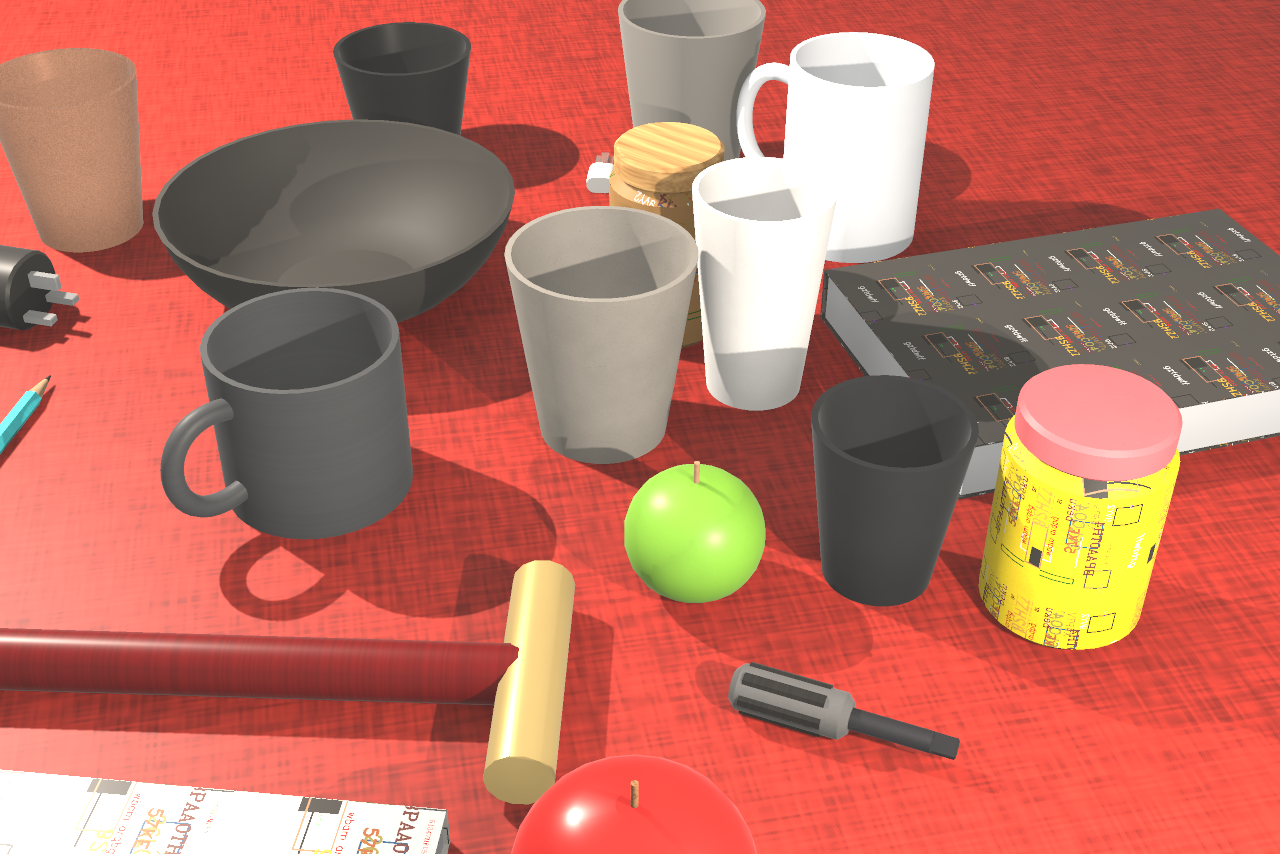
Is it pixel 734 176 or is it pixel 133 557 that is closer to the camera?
pixel 133 557

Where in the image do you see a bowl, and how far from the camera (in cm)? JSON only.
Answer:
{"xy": [337, 213], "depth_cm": 93.6}

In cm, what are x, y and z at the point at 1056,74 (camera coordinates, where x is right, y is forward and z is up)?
(30.6, 114.8, 25.9)

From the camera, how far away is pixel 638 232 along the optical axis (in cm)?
76.5

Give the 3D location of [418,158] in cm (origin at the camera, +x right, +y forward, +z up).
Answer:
(-13.2, 93.4, 16.0)

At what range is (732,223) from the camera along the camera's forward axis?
28.73 inches

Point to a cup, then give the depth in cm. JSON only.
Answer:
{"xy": [759, 274], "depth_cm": 74.4}

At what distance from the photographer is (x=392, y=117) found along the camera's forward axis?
972 millimetres

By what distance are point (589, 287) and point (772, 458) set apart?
12.5cm

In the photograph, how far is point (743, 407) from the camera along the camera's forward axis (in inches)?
31.49

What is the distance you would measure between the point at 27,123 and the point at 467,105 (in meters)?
0.32

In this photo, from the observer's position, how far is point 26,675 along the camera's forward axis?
0.62 metres

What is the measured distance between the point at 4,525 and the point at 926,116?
537mm

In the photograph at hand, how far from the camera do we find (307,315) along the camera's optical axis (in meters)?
0.74

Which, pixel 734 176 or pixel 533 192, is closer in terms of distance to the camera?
pixel 734 176

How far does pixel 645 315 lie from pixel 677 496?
9.5 centimetres

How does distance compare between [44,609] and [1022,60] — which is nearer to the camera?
[44,609]

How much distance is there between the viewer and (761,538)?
665 millimetres

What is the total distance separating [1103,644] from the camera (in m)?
0.65
